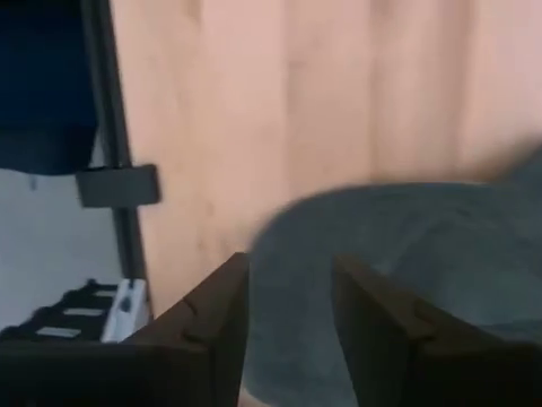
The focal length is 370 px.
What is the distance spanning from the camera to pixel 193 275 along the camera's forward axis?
25.1 centimetres

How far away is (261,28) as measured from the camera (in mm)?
205

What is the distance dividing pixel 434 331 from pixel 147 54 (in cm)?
21.9

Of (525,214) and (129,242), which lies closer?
(525,214)

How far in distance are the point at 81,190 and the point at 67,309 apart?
0.240 meters

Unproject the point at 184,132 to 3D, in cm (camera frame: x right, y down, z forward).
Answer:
(-5.4, -4.4, 22.8)

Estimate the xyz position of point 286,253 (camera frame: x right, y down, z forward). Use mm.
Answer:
(8, 28, 205)

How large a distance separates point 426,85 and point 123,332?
24.3cm

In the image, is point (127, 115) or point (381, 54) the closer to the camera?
point (381, 54)

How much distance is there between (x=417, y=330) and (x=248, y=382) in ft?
0.625

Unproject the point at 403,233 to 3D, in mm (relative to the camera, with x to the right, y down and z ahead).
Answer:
(66, 15, 185)

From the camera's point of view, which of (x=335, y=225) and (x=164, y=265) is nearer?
(x=335, y=225)

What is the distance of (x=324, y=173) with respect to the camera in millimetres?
217

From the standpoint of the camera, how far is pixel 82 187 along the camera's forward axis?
0.792 ft

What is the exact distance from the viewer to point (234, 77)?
8.42 inches

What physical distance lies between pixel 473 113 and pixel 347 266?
146 millimetres

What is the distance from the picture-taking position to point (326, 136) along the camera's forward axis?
212 mm

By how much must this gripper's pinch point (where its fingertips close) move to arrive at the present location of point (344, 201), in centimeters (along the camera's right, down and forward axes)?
(3.4, -2.0, 9.5)

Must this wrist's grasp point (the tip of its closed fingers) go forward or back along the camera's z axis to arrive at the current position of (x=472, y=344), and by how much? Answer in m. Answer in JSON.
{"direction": "back", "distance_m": 0.050}

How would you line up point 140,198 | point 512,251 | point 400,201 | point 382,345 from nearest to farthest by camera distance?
point 382,345
point 512,251
point 400,201
point 140,198

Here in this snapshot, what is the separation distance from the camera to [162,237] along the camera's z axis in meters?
0.248

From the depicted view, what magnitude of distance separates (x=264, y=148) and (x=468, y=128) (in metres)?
0.111

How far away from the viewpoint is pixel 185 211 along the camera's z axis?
0.788 ft

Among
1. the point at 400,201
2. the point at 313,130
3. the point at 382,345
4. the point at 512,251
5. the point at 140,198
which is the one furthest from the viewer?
the point at 140,198

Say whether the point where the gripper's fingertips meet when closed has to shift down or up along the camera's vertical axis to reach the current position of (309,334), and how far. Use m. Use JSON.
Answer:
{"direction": "down", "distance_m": 0.052}

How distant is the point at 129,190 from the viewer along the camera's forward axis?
9.30 inches

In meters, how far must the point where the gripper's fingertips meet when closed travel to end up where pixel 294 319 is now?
0.101
